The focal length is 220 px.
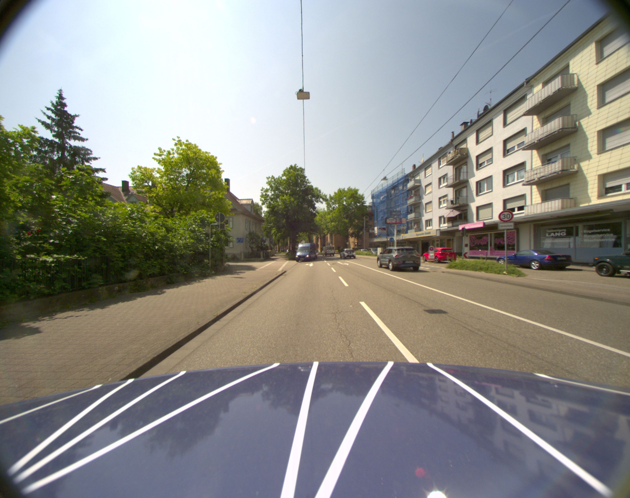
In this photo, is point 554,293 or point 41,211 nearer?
point 41,211

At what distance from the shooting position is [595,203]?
14.0m

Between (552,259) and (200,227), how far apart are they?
2210 cm

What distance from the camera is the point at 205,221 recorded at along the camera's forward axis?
48.7ft

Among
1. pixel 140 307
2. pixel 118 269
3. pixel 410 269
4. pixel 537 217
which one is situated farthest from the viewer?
pixel 537 217

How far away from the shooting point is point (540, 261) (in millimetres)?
13634

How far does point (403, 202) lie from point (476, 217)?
18.1 meters

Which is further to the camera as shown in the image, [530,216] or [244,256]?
[244,256]

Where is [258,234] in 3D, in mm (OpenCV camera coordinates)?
(-10092, -2968, 38328)

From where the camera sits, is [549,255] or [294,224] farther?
[294,224]

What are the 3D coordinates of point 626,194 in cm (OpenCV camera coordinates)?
(1766, -321, 1261)

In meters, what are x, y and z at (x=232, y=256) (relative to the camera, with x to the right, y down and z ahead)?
(-11.57, 0.66, 30.76)

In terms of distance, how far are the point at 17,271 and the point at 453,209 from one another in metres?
34.3

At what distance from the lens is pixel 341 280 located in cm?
1191

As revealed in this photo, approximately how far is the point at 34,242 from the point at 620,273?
21348 millimetres

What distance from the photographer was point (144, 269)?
27.2 feet

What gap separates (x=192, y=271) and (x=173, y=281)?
5.46 feet

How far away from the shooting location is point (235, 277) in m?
13.0

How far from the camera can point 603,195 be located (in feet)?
45.7

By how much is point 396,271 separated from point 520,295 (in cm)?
672

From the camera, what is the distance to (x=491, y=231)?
71.9 ft

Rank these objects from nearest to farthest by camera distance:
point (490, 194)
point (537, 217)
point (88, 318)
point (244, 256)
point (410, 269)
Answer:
point (88, 318)
point (410, 269)
point (537, 217)
point (490, 194)
point (244, 256)

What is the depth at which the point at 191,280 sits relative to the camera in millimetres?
10845
